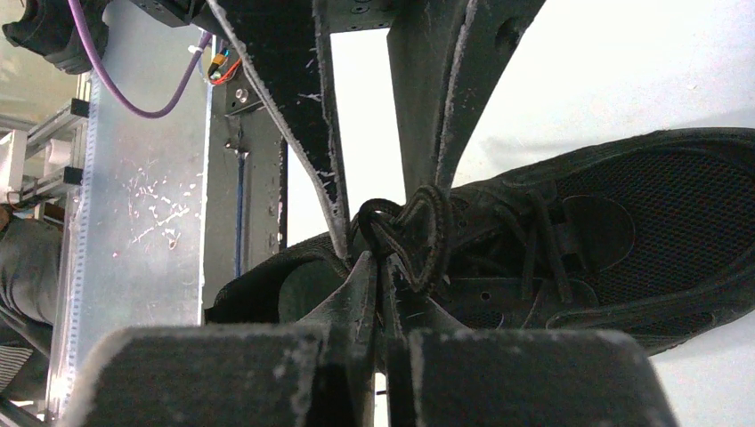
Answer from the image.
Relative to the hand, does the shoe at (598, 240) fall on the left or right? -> right
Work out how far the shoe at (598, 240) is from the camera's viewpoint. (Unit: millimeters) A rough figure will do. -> approx. 144 millimeters
